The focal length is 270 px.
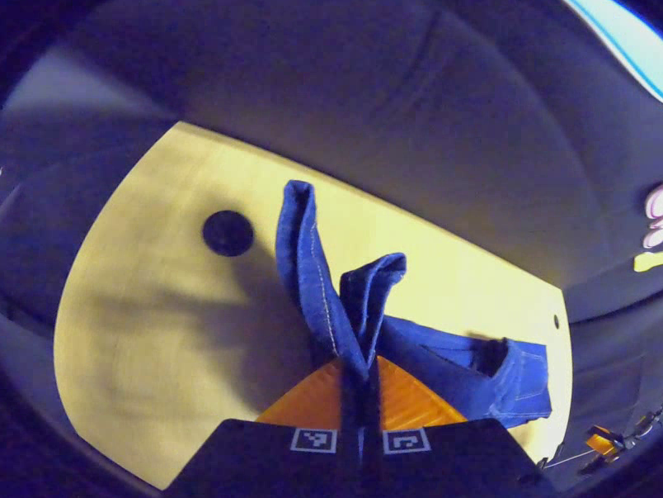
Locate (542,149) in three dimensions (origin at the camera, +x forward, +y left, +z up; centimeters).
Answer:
(15.0, -17.0, 9.2)

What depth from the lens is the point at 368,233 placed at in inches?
13.41

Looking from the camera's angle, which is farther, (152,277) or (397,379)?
(152,277)

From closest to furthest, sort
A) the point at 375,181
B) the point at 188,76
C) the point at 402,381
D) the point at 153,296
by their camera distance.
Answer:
the point at 402,381, the point at 188,76, the point at 153,296, the point at 375,181

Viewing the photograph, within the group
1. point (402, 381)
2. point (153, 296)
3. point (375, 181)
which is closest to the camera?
point (402, 381)

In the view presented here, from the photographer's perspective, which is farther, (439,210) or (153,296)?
(439,210)

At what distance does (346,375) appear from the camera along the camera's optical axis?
0.112m

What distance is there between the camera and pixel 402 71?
0.407ft

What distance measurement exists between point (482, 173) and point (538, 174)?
0.058 metres

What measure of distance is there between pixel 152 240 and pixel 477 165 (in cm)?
31.6

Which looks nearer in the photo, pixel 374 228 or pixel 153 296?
pixel 153 296

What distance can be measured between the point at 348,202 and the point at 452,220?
158 millimetres

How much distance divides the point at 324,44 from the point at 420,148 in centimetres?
13.0

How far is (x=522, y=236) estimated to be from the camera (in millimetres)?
328

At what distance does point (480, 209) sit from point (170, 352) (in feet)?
1.243

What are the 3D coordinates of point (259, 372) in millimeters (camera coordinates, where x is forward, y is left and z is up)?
(206, 67, -124)

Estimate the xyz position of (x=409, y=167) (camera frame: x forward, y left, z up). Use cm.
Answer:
(23.9, -7.5, 9.1)

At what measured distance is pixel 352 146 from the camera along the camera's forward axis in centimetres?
22.5

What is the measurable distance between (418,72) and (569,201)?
0.237 m

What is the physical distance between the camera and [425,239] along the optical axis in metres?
0.390

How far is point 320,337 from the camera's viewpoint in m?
0.135

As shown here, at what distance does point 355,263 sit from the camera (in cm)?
31.3

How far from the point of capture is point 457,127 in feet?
0.533
